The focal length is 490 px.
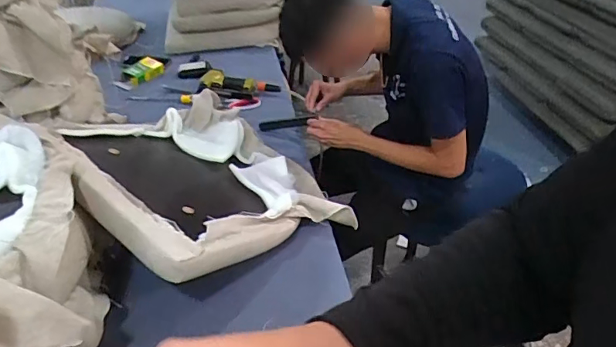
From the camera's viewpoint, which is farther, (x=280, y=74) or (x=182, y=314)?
(x=280, y=74)

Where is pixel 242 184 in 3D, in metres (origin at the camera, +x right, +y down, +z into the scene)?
(-0.138, 0.023, 1.032)

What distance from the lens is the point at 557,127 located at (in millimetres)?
2276

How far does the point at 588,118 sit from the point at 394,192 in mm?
1427

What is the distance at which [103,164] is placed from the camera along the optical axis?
95.1 centimetres

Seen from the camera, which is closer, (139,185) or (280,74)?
(139,185)

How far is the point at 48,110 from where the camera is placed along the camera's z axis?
1.017 m

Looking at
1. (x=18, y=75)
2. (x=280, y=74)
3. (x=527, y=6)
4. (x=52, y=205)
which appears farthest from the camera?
(x=527, y=6)

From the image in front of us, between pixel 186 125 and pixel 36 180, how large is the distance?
0.463 meters

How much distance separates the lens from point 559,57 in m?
2.140

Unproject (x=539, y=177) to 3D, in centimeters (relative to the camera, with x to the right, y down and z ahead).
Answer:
(108.4, 1.8, 231.4)

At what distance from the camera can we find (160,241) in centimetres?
73.8

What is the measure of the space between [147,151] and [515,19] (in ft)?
6.289

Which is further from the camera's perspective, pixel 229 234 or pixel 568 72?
pixel 568 72

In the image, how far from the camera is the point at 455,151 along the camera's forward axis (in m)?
1.109

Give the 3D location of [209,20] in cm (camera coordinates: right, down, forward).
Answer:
(-35.6, -55.0, 177.2)

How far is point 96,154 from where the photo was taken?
0.943m

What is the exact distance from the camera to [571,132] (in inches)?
88.77

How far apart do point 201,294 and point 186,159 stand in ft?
1.020

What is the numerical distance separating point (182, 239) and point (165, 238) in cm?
2.5

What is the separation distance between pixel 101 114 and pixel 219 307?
2.160 ft

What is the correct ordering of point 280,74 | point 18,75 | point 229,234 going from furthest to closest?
point 280,74 > point 18,75 > point 229,234

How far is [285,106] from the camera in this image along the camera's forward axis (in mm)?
1492
